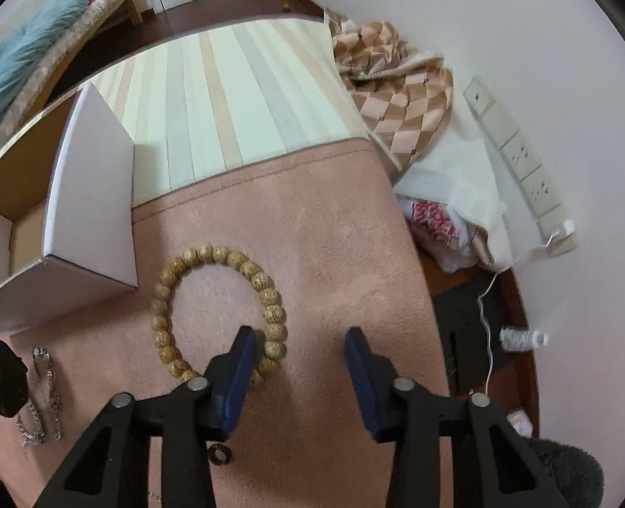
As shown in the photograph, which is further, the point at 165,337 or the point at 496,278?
the point at 496,278

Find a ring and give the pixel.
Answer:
(219,453)

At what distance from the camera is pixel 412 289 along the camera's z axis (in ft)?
0.456

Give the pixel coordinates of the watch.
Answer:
[2, 381]

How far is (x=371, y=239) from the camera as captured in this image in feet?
0.478

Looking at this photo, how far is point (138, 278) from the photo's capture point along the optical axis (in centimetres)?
13.0

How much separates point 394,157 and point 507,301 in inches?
19.18

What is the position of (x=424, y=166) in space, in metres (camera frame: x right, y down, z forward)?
(0.244, -0.191, 0.515)

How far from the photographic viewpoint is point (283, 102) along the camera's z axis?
0.571 feet

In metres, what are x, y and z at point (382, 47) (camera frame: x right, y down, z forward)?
(0.177, -0.506, 0.484)

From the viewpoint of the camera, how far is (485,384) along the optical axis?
507 mm

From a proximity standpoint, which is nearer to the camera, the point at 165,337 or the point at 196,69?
the point at 165,337

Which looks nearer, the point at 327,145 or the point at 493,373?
the point at 327,145

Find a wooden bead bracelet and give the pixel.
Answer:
(212,257)

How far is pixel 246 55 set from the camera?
0.195m

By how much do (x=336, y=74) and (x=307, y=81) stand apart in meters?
0.038

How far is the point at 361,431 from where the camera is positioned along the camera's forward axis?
4.51 inches

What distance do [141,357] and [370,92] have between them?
639mm

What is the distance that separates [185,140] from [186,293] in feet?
0.359

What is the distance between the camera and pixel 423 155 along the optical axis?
0.520m
